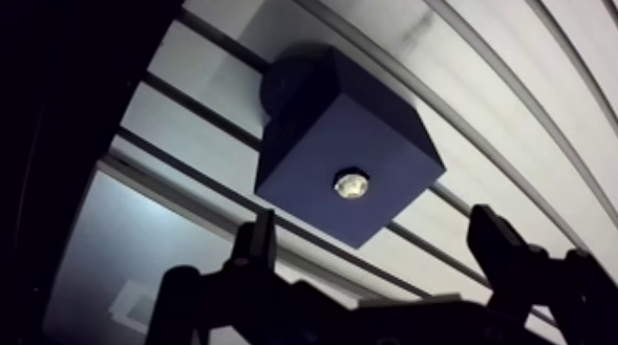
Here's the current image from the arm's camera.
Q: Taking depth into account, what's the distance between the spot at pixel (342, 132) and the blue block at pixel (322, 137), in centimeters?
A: 1.0 cm or so.
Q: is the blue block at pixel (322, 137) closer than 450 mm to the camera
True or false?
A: true
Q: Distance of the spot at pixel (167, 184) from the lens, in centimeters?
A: I'd estimate 30.1 cm.
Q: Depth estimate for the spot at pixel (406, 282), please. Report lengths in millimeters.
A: Roughly 385 mm.
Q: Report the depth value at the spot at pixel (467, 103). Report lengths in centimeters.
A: I'd say 26.2 cm.
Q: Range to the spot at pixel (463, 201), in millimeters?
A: Roughly 322 mm from the viewpoint.
